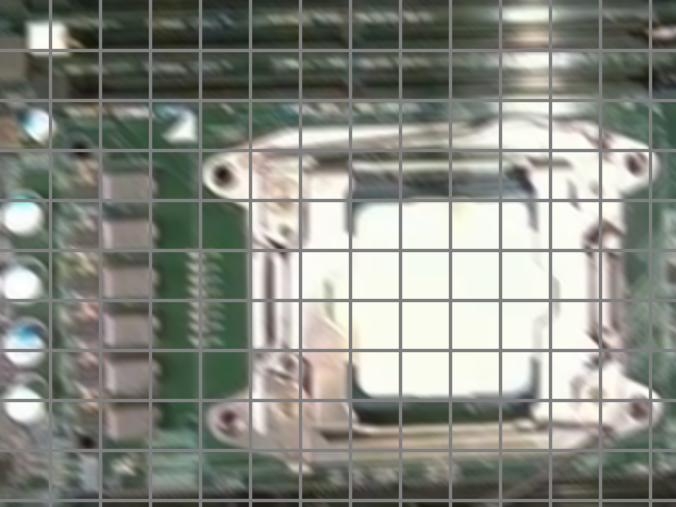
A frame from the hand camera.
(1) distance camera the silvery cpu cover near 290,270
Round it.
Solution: Around 8 inches.
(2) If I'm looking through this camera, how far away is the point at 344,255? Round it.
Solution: It's about 8 inches away.
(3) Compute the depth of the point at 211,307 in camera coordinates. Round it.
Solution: Depth: 9 inches.
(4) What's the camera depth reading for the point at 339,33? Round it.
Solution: Depth: 8 inches.
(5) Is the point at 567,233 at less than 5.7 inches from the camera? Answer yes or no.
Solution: no
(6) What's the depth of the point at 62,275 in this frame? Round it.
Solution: Roughly 8 inches from the viewpoint.
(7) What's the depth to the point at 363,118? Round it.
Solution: Depth: 9 inches.
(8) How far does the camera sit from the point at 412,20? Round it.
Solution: Approximately 9 inches.
